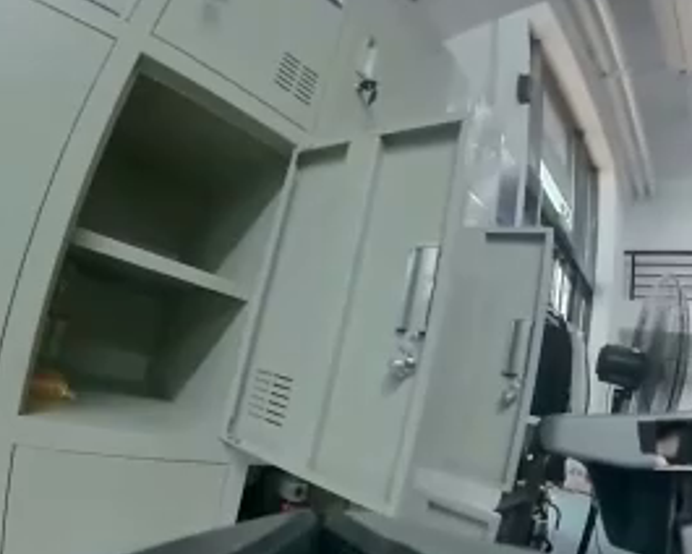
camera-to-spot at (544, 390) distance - 6 ft.
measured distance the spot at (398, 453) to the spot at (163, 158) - 2 ft.
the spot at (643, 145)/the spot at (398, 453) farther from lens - The spot at (643, 145).
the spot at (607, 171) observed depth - 17 ft.
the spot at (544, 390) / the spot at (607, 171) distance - 15 ft.
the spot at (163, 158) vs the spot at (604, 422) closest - The spot at (604, 422).
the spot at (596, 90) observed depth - 13 ft.
